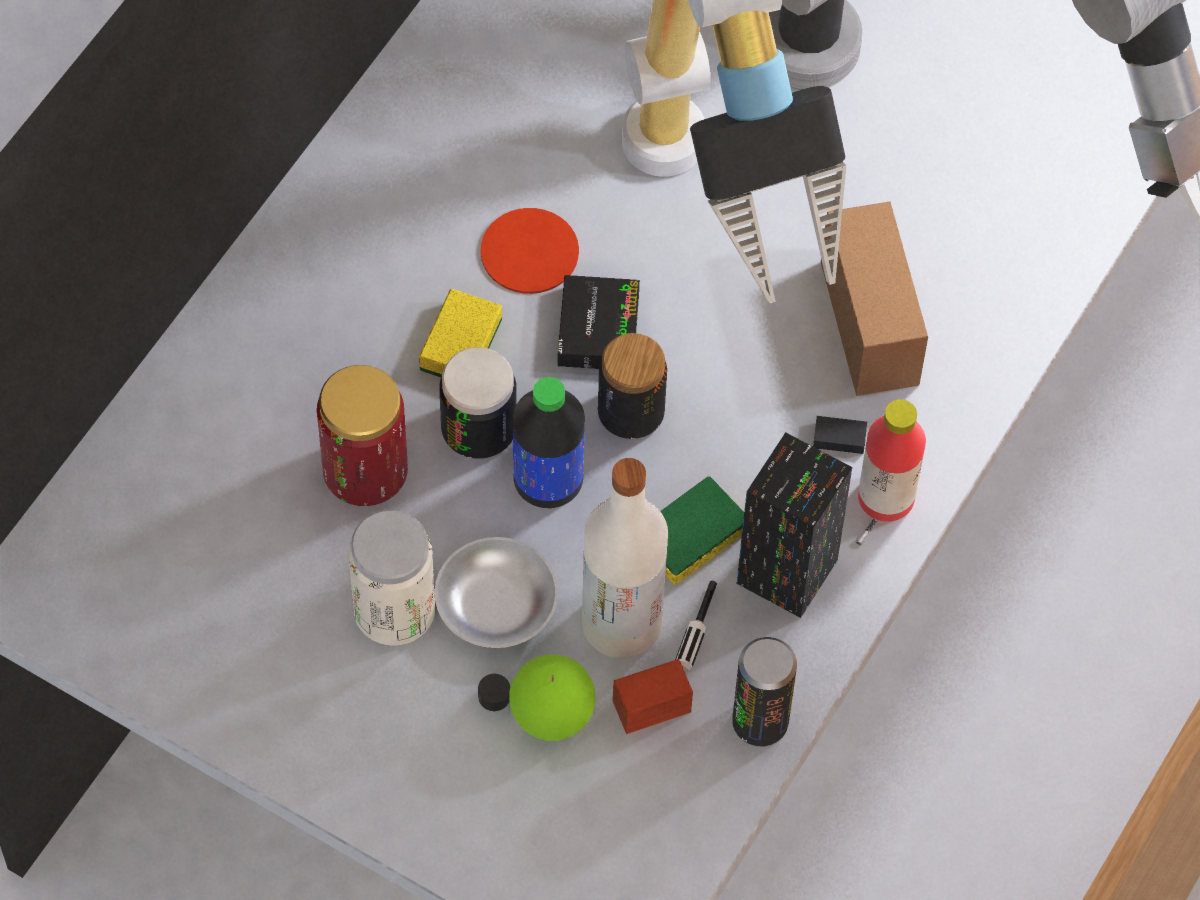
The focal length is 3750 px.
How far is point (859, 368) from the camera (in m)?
3.649
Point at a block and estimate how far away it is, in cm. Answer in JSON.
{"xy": [840, 434], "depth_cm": 365.4}
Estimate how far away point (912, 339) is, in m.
3.613
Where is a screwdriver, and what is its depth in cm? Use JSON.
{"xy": [695, 632], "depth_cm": 354.7}
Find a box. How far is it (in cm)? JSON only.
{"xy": [793, 524], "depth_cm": 342.6}
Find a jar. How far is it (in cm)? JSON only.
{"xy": [477, 403], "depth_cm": 356.6}
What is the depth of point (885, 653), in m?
4.273
